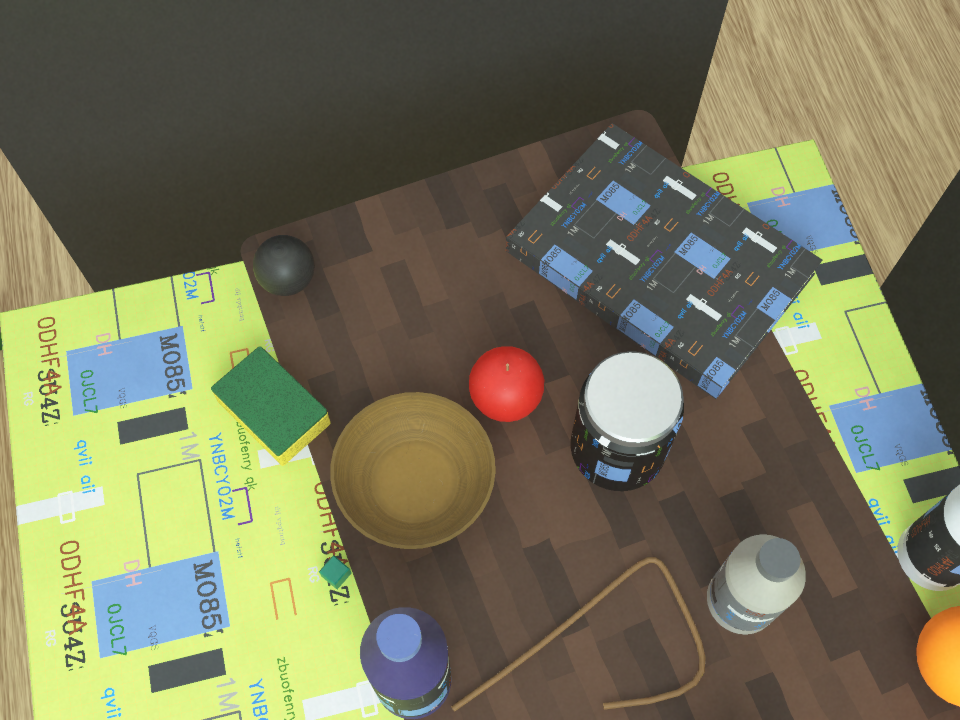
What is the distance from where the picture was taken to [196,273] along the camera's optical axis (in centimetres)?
109.6

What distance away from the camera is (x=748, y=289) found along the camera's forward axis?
105.7cm

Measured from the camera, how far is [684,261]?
1069 millimetres

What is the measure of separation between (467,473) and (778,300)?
1.074ft

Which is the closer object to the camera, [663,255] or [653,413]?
[653,413]

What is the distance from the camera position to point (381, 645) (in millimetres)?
771

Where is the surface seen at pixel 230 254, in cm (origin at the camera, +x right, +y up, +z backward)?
(-33.8, 14.3, -155.3)

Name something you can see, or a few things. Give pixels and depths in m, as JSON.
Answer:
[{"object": "jar", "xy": [626, 420], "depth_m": 0.903}, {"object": "book", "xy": [663, 258], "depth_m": 1.070}]

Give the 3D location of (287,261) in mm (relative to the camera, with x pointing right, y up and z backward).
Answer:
(-174, 89, -1039)

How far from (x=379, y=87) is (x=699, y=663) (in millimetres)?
736

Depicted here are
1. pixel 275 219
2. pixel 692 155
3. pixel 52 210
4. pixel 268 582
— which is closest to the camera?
pixel 268 582

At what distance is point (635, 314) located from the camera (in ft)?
3.432

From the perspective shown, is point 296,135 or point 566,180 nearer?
point 566,180

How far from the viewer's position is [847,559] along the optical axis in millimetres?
980

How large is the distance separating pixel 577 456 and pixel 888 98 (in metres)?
1.420

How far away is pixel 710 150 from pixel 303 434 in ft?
4.215

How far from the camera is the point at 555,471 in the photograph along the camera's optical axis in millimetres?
1013

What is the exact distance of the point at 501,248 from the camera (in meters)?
1.106
